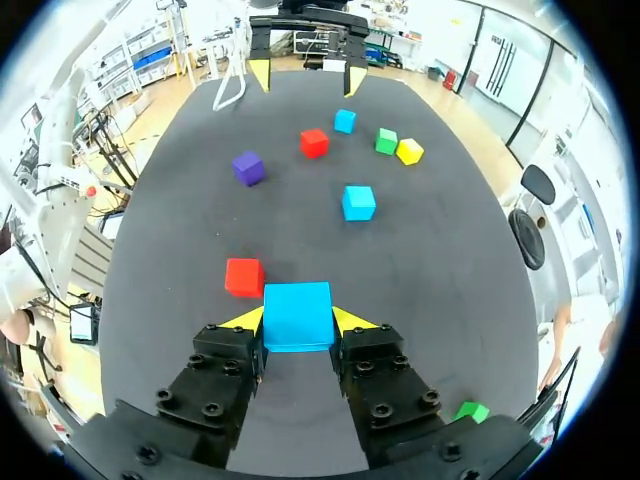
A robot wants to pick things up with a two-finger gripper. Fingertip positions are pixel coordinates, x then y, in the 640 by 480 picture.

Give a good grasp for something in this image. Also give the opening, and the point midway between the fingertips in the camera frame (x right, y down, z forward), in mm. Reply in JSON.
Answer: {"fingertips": [[303, 158], [331, 143]], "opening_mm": 58, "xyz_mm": [18, -121, 298]}

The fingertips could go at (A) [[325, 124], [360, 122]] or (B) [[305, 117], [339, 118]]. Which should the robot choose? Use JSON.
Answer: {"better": "A", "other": "finger_hits_object"}

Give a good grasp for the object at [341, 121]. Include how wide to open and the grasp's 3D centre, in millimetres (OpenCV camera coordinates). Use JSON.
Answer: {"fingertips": [[330, 121], [359, 128]], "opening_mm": 53, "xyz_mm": [69, -192, 339]}

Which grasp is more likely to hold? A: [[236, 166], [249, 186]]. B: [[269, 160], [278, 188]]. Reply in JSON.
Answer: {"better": "A", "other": "slips"}

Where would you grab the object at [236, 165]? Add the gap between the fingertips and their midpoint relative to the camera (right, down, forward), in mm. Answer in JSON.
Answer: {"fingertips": [[232, 183], [264, 163]], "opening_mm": 53, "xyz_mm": [-77, -81, 272]}

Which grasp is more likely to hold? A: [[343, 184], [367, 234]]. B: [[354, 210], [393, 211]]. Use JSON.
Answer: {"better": "A", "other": "finger_hits_object"}

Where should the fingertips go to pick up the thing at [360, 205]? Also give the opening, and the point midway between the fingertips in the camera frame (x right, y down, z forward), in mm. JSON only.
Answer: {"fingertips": [[335, 207], [376, 208]], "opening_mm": 53, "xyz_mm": [61, -30, 249]}

